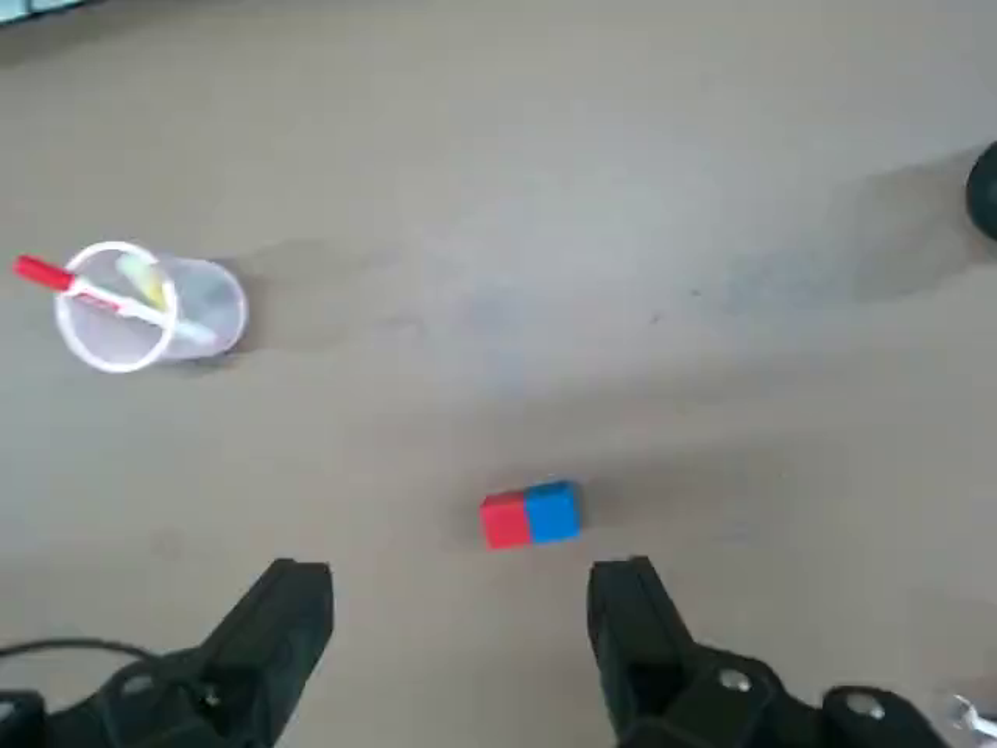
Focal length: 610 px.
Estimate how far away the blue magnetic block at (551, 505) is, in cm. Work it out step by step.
Actual size ≈ 4.2 cm
Edges: (550, 484), (553, 540)
Size in pixels = √((553 - 550)² + (540 - 484)²) = 56 px
Depth = focal length · actual size / size in pixels = 610 · 4.2 / 56 = 45.8 cm
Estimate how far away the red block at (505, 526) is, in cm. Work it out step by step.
Actual size ≈ 3.9 cm
Edges: (500, 495), (509, 546)
Size in pixels = √((509 - 500)² + (546 - 495)²) = 52 px
Depth = focal length · actual size / size in pixels = 610 · 3.9 / 52 = 45.8 cm
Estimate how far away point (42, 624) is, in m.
0.566
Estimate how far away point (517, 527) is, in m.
0.461
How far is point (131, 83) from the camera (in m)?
0.502
